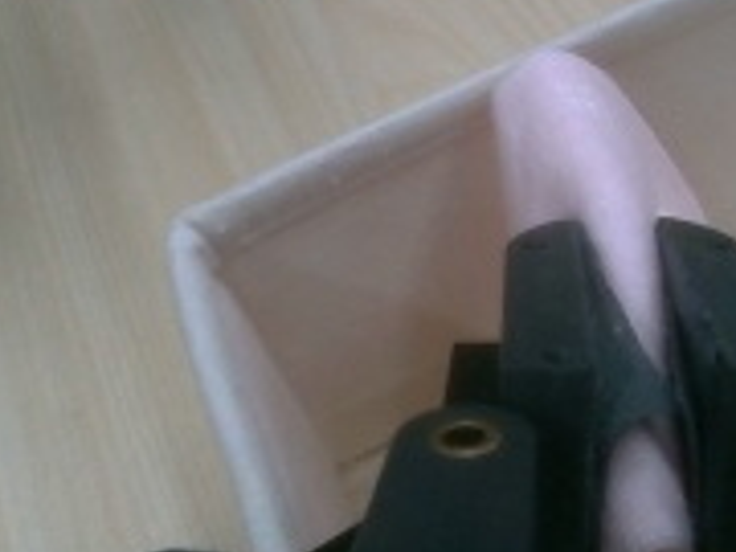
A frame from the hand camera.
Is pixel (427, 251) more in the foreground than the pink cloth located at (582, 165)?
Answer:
Nope
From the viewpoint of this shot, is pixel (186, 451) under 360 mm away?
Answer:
Yep
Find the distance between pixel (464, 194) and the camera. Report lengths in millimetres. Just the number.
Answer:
151
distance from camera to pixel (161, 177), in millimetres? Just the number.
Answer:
279
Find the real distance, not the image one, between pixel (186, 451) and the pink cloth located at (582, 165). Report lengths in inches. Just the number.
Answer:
6.0
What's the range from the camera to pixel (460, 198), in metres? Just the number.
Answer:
0.152
